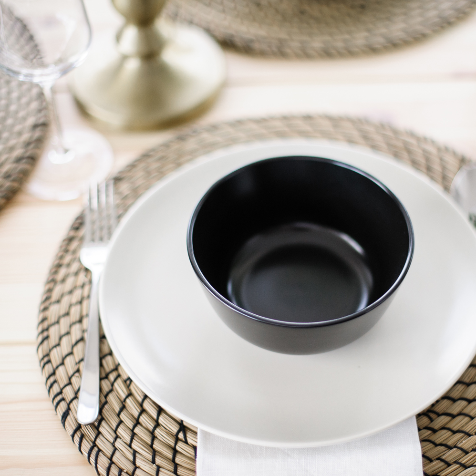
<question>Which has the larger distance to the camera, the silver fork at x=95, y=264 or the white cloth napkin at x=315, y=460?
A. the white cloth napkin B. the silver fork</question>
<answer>B</answer>
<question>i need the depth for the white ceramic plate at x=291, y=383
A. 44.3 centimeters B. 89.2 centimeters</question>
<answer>A</answer>
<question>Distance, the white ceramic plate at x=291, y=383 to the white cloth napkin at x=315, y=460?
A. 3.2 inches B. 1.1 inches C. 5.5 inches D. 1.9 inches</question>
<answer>D</answer>
